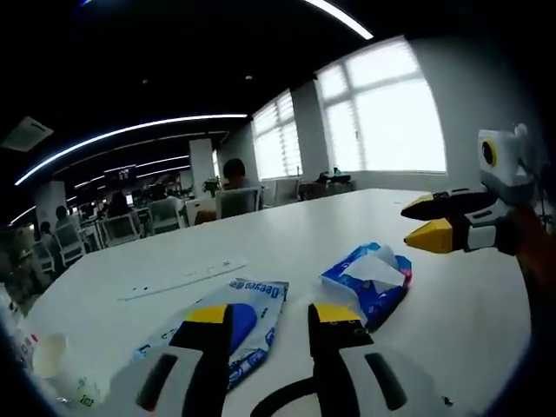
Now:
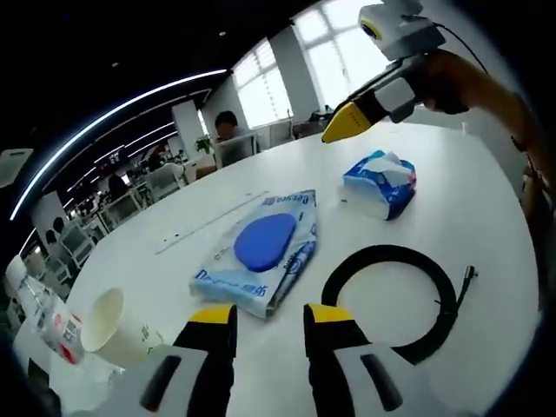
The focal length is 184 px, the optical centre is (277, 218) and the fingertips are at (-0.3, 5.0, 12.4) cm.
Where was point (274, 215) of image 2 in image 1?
[236, 304]
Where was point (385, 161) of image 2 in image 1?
[375, 260]
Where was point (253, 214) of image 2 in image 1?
[216, 295]
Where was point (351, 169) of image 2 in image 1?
[333, 268]
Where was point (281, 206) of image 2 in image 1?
[247, 294]
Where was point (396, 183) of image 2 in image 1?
[383, 289]
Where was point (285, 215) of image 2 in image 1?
[247, 306]
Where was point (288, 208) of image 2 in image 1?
[253, 300]
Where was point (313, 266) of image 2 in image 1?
[253, 379]
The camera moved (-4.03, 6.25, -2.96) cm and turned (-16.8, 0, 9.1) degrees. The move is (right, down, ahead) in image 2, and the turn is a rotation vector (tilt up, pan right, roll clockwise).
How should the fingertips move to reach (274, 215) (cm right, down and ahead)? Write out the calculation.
Match in image 1: (236, 304)
Lens distortion: too large to triangulate
Depth ~ 29.0 cm
Right of the camera = (x - centre x) * depth / focal length = (274 - 277) * 29.0 / 184 = -0.5 cm
Down from the camera = (y - centre y) * depth / focal length = (215 - 218) * 29.0 / 184 = -0.5 cm
From the fingertips = (right, down, depth) - fingertips = (-0.5, -0.5, 29.0) - (-0.3, 5.0, 12.4) = (-0.2, -5.5, 16.6) cm
Would the fingertips close on that exact spot? no
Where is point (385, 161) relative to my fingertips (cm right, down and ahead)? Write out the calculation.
Match in image 1: (375, 260)
Lens distortion: too large to triangulate
Depth ~ 24.2 cm
Right of the camera ~ 17.0 cm
Down from the camera ~ -9.0 cm
From the fingertips = (right, down, depth) - fingertips = (17.0, -9.0, 24.2) - (-0.3, 5.0, 12.4) = (17.3, -14.0, 11.8) cm
Would the fingertips close on that exact spot? no
